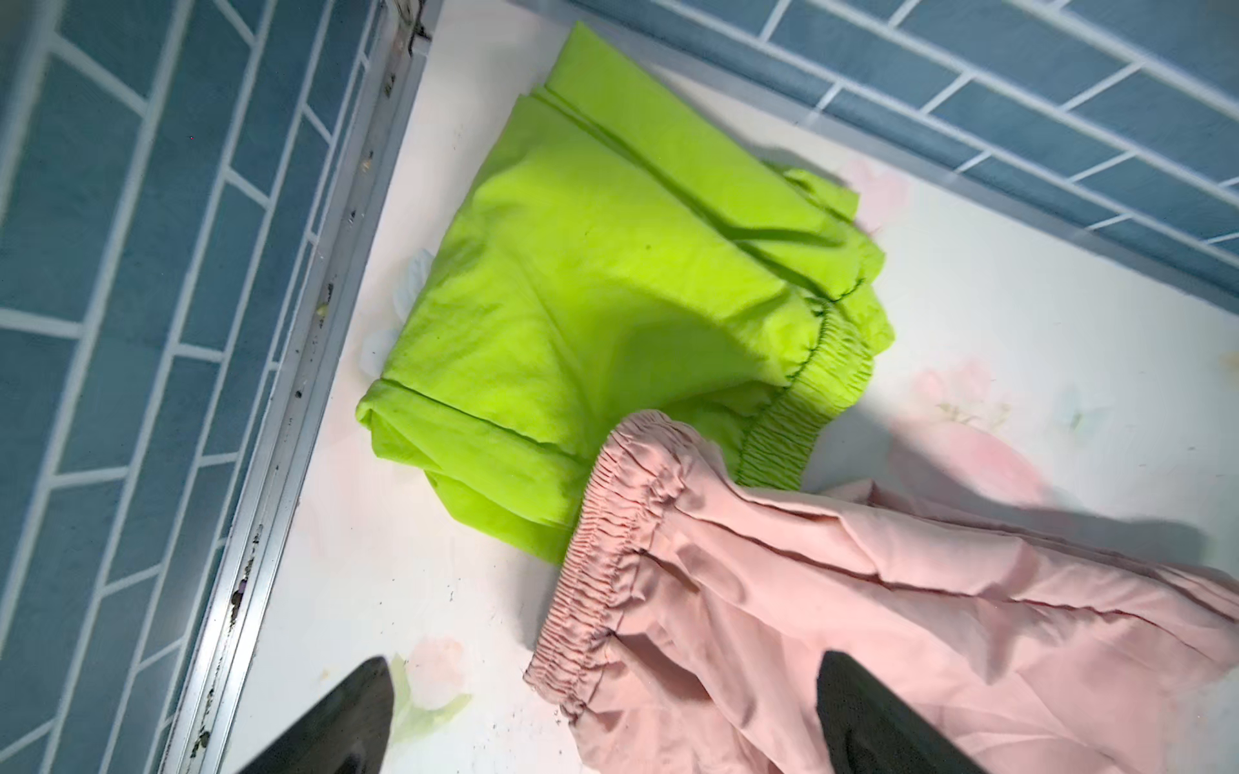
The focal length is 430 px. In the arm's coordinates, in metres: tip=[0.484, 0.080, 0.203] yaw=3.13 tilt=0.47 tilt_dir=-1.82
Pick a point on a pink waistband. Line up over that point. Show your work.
Pink waistband: pixel (604, 536)
Where the gripper would land: (567, 510)
Gap right in the image ≈ 0.018 m
Gap up in the image ≈ -0.009 m
Image right, in the arm's axes = (cos(yaw), sin(yaw)) = (cos(3.13), sin(3.13)) = (-1.000, 0.012)
Image up, in the arm's axes = (-sin(yaw), cos(yaw)) = (-0.012, -1.000)
Move = gap right · image right + gap up · image up = 0.018 · (-1.000, 0.012) + (-0.009) · (-0.012, -1.000) = (-0.018, 0.009) m
New position = tip + move = (0.484, 0.080) + (-0.018, 0.009) = (0.466, 0.089) m
Length of the move = √((-0.018)² + 0.009²) = 0.02012 m
Lined up already (within 0.02 m)? 0.02012 ≥ 0.02, so no
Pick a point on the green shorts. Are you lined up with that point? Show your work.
Green shorts: pixel (604, 302)
Where the gripper would land: (567, 510)
Gap right in the image ≈ 0.023 m
Gap up in the image ≈ 0.113 m
Image right, in the arm's axes = (cos(yaw), sin(yaw)) = (cos(3.13), sin(3.13)) = (-1.000, 0.012)
Image up, in the arm's axes = (-sin(yaw), cos(yaw)) = (-0.012, -1.000)
Move = gap right · image right + gap up · image up = 0.023 · (-1.000, 0.012) + 0.113 · (-0.012, -1.000) = (-0.024, -0.113) m
New position = tip + move = (0.484, 0.080) + (-0.024, -0.113) = (0.460, -0.033) m
Length of the move = √((-0.024)² + (-0.113)²) = 0.116 m
Lined up (within 0.02 m)? 0.116 ≥ 0.02, so no
